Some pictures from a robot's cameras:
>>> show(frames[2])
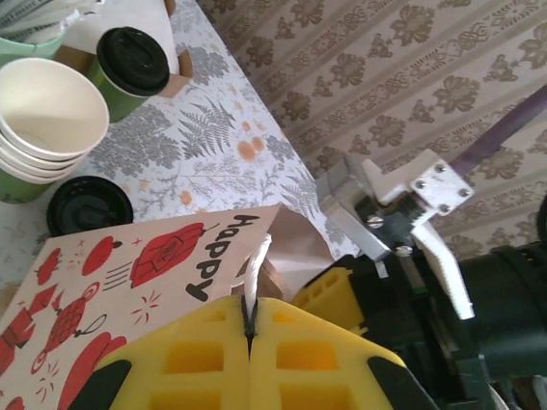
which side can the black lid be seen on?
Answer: Left.
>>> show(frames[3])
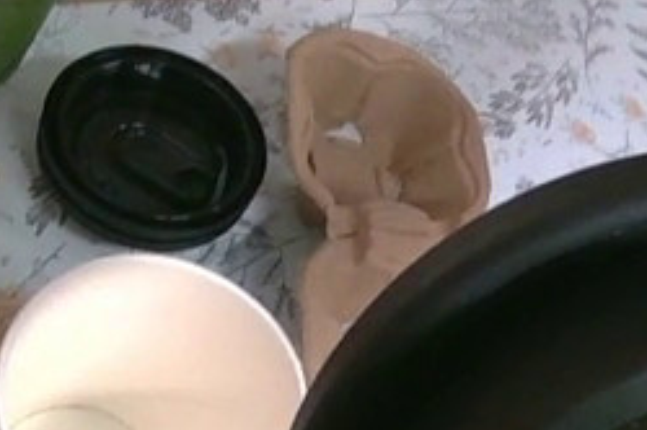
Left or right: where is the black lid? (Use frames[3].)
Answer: Left.
